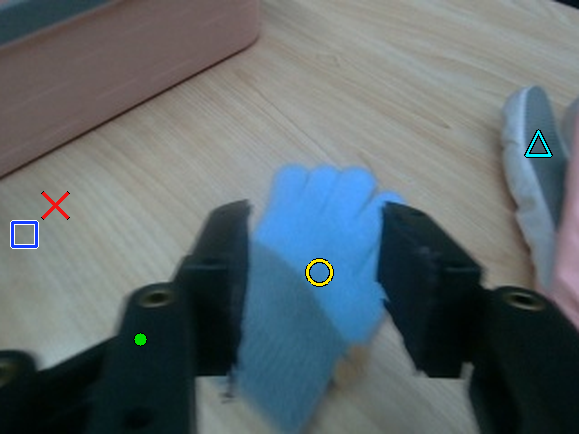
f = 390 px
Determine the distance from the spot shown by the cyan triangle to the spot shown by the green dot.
8.6 in
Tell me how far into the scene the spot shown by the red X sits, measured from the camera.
8.7 in
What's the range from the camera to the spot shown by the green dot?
2.3 in
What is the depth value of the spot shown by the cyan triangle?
8.1 in
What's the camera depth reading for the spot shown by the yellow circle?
7.2 in
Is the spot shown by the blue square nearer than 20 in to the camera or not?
yes
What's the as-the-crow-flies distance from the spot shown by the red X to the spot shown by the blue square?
0.9 in
